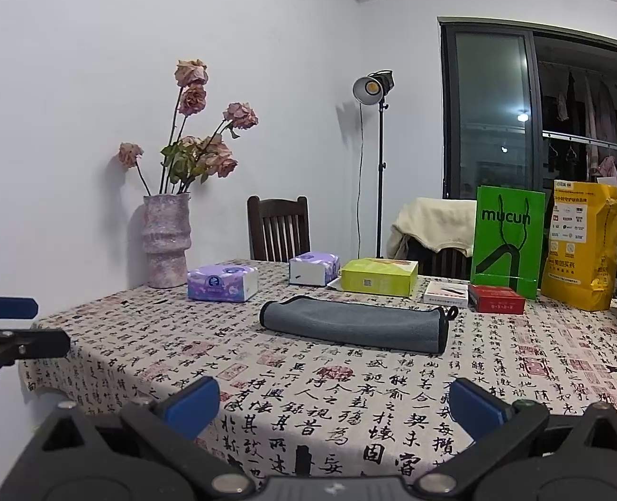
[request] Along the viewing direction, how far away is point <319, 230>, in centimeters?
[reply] Looks like 190.3 centimeters.
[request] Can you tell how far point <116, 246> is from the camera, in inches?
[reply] Roughly 32.7 inches.
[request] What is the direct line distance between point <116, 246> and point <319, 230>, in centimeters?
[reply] They're about 121.3 centimeters apart.
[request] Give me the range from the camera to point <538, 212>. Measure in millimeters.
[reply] I'd estimate 719 millimeters.
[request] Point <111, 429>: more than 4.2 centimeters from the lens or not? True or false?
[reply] True
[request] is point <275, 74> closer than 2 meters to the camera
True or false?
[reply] True
